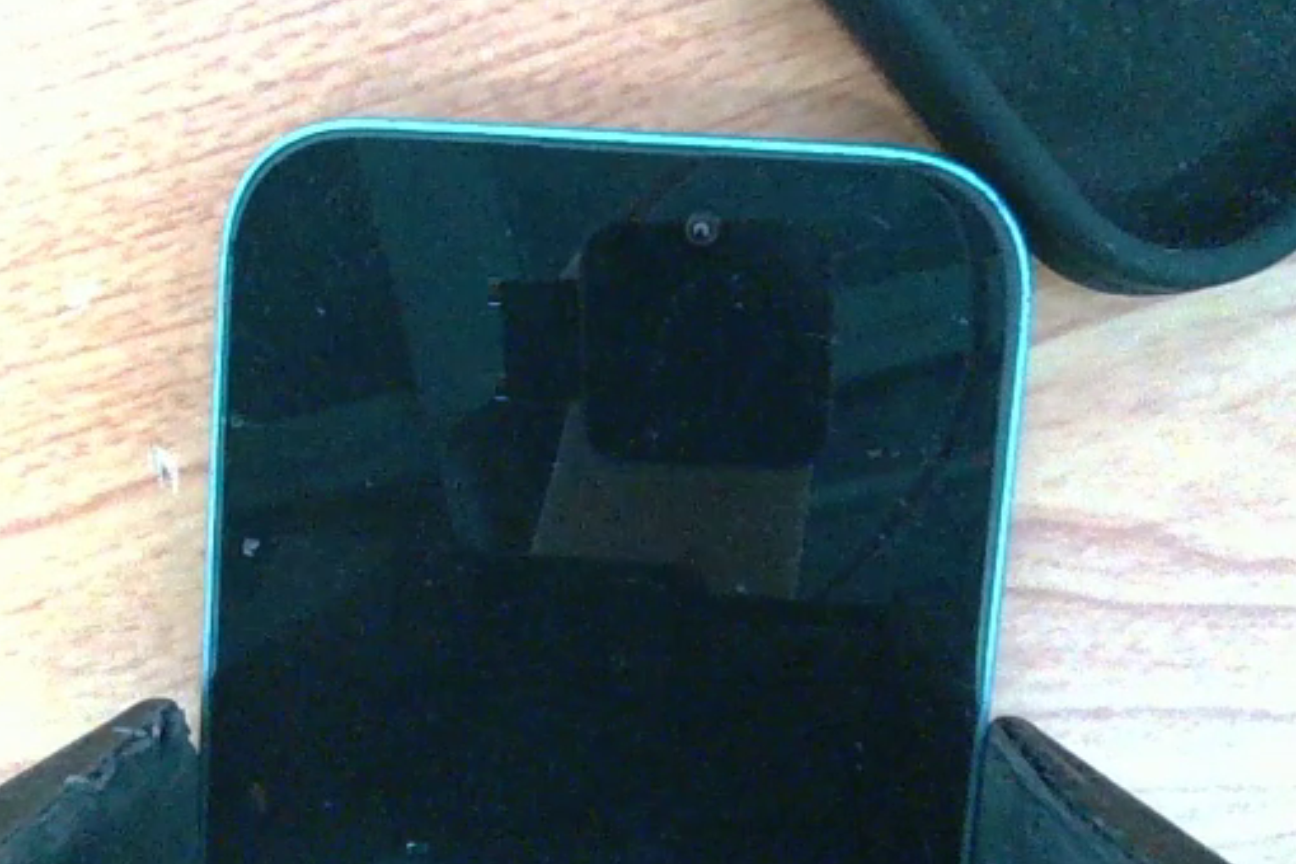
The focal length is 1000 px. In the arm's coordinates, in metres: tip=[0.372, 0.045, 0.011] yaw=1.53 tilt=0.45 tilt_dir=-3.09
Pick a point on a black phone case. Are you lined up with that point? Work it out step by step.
Black phone case: at (1124, 3)
Going straight down, the gripper lands at: (583, 750)
Error right in the image ≈ 0.048 m
Error up in the image ≈ 0.068 m
Image right, in the arm's axes = (cos(yaw), sin(yaw)) = (cos(1.53), sin(1.53)) = (0.041, 0.999)
Image up, in the arm's axes = (-sin(yaw), cos(yaw)) = (-0.999, 0.041)
Move = error right × image right + error up × image up = 0.048 × (0.041, 0.999) + 0.068 × (-0.999, 0.041) = (-0.066, 0.051) m
Target = tip + move = (0.372, 0.045) + (-0.066, 0.051) = (0.306, 0.096) m
Length of the move = √((-0.066)² + 0.051²) = 0.083 m
Lined up (within 0.02 m)? 0.083 ≥ 0.02, so no
